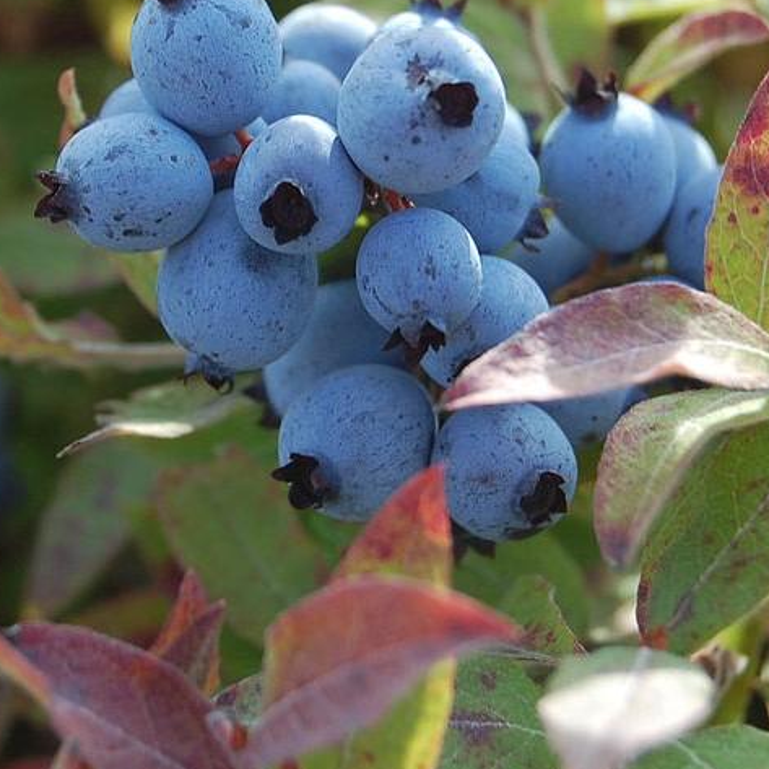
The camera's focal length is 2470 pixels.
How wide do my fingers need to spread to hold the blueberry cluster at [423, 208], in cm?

Approximately 3.4 cm.

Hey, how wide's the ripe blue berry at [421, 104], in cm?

Approximately 0.9 cm.

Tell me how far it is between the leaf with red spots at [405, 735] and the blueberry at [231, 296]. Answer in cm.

Approximately 2.8 cm.

